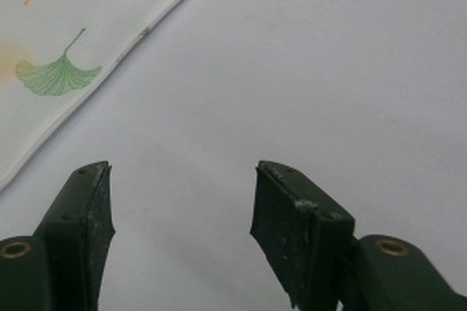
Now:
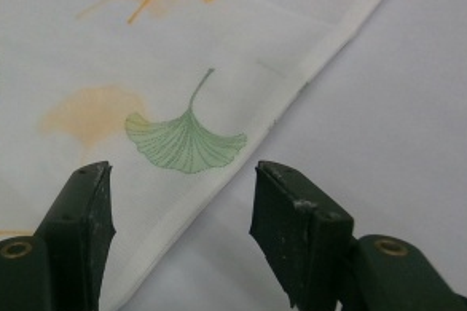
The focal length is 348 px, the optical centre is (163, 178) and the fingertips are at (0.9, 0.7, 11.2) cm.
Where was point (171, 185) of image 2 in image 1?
[46, 105]
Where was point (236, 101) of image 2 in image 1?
[98, 46]
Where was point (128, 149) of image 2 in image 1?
[18, 86]
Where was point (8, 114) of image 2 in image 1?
out of view
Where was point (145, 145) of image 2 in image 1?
[30, 82]
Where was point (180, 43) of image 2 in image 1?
[62, 13]
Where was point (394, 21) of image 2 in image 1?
out of view
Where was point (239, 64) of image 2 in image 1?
[104, 23]
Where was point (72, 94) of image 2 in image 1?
out of view
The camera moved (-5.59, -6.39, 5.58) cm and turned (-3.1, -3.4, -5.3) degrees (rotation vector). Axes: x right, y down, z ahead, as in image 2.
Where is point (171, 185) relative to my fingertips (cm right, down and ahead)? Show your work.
In image 1: (46, 105)
Lens distortion: small
Without the rotation = (46, 105) rotated by (3.1, 3.4, 5.3) degrees = (75, 77)
Shift in y = 77 − 185 = -108 px
Pixels from centre = 77 − 178 = -101 px
Depth = (focal length × move down − pixels from centre × move ahead) ÷ shift = (348 × (-6.39) − (-101) × 5.58) ÷ (-108) = (-2223.72 − (-563.58)) ÷ (-108) = -1660.14 ÷ (-108) = 15.4 cm
Right of the camera = (x − centre x) × depth ÷ focal length = (171 − 163) × 15.4 ÷ 348 = 0.4 cm
Down from the camera = (y − centre y) × depth ÷ focal length = (185 − 178) × 15.4 ÷ 348 = 0.3 cm
Offset = (right, down, depth) − fingertips = (0.4, 0.3, 15.4) − (0.9, 0.7, 11.2) = (-0.5, -0.4, 4.2) cm
Is that point where the fingertips would close? no
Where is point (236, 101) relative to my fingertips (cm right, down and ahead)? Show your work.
In image 1: (98, 46)
Lens distortion: small
Without the rotation = (98, 46) rotated by (3.1, 3.4, 5.3) degrees = (131, 21)
Shift in x = 131 − 236 = -105 px
Pixels from centre = 131 − 163 = -32 px
Depth = (focal length × move right − pixels from centre × move ahead) ÷ shift = (348 × (-5.59) − (-32) × 5.58) ÷ (-105) = (-1945.32 − (-178.56)) ÷ (-105) = -1766.76 ÷ (-105) = 16.8 cm
Right of the camera = (x − centre x) × depth ÷ focal length = (236 − 163) × 16.8 ÷ 348 = 3.5 cm
Down from the camera = (y − centre y) × depth ÷ focal length = (101 − 178) × 16.8 ÷ 348 = -3.7 cm
Offset = (right, down, depth) − fingertips = (3.5, -3.7, 16.8) − (0.9, 0.7, 11.2) = (2.6, -4.4, 5.6) cm
Is that point where the fingertips would close? no
